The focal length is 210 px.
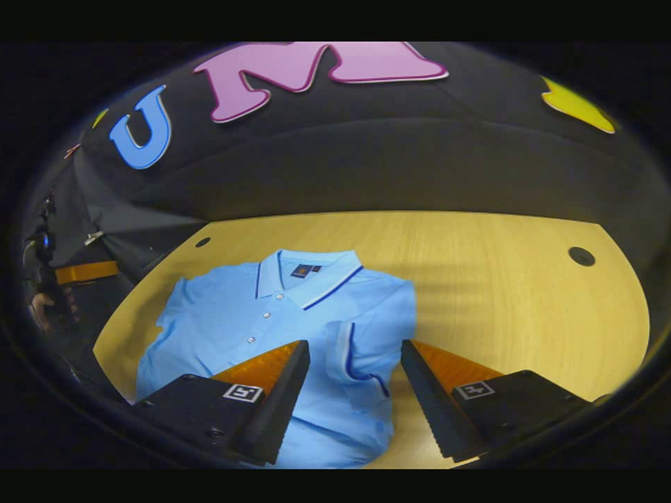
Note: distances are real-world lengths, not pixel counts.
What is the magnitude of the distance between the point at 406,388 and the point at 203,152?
1.894ft

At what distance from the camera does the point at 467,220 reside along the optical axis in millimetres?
347

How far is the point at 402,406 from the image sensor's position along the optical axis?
13.1 centimetres

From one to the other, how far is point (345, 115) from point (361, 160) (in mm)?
102

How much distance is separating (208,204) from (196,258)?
0.194m

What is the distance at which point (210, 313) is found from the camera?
287 millimetres

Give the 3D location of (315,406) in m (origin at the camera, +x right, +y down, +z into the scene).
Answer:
(-0.023, 0.167, 0.147)

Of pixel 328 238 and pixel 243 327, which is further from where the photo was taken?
pixel 328 238

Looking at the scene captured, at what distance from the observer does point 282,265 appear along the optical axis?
342mm

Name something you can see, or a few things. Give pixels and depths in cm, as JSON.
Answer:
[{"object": "shirt", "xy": [252, 314], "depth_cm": 26.8}]

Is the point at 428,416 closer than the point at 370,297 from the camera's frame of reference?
Yes

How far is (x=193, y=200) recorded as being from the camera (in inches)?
20.54

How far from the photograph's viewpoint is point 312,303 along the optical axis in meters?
0.260

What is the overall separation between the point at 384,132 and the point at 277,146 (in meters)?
0.187

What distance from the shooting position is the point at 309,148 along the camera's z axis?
32.1 cm

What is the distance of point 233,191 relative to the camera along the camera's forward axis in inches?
18.36

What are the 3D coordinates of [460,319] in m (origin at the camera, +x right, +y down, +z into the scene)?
(0.140, 0.085, 0.194)

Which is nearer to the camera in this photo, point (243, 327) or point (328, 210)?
point (243, 327)
